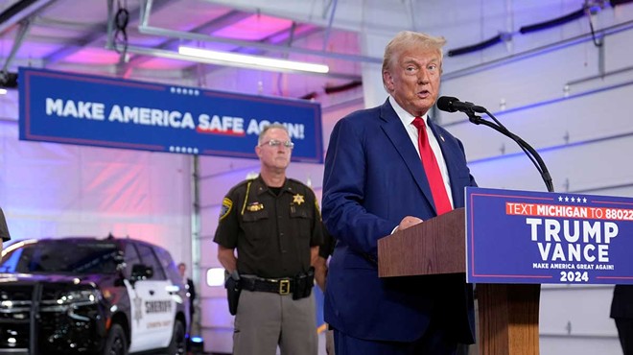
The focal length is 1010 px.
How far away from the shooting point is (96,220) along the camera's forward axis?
776 inches

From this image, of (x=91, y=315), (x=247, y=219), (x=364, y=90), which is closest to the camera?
(x=247, y=219)

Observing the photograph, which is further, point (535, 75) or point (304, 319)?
point (535, 75)

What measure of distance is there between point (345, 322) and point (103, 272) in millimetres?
8732

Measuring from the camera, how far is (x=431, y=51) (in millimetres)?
3449

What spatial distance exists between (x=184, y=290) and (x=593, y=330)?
561 cm

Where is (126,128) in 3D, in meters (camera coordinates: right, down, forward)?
(-2.45, -0.64, 12.99)

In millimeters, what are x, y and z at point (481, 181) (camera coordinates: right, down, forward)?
(2383, 62, 14523)

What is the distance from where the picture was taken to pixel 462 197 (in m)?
3.47

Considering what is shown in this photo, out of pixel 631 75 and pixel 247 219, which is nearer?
pixel 247 219

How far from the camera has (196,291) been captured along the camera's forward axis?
21047mm

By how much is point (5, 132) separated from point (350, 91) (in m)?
6.30

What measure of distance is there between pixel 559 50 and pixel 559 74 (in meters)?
0.32

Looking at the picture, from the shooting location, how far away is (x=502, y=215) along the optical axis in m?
2.64

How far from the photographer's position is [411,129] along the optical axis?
3518 mm

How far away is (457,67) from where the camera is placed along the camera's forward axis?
49.4 feet

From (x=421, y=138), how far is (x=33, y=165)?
1635 centimetres

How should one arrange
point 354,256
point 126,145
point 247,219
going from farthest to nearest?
point 126,145, point 247,219, point 354,256

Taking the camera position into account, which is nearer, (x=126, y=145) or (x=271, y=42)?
(x=126, y=145)

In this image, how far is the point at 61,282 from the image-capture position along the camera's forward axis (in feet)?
34.6

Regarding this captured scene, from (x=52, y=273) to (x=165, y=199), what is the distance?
9593mm

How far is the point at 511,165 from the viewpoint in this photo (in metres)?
13.8

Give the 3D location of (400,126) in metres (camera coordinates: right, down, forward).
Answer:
(0.29, -0.18, 3.47)
